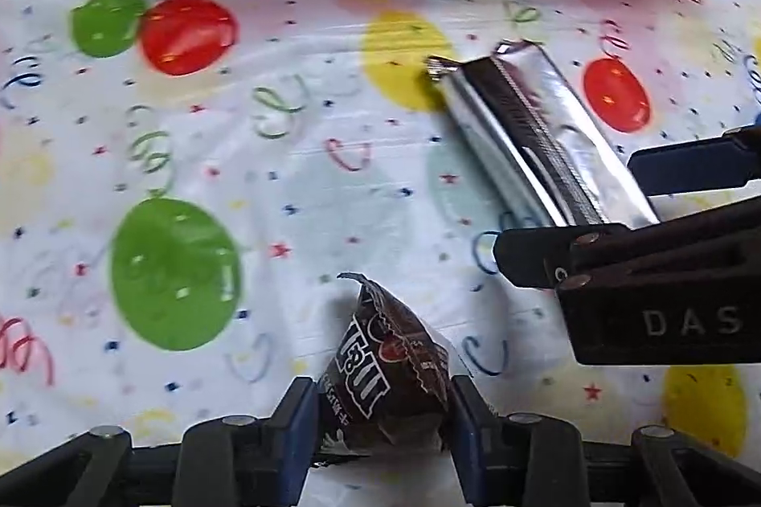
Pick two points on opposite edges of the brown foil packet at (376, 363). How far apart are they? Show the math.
Real span ≈ 3.0 cm
Opposite edges: (329, 363), (448, 363)
Span in pixels = 448 − 329 = 119 px
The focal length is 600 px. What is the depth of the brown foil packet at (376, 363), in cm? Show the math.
Depth = focal length × real span / span in pixels = 600 × 3.0 / 119 = 15.1 cm
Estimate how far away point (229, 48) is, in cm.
22.7
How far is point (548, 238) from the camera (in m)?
0.166
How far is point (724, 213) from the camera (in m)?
0.117
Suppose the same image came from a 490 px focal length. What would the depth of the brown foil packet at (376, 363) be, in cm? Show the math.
Depth = focal length × real span / span in pixels = 490 × 3.0 / 119 = 12.4 cm
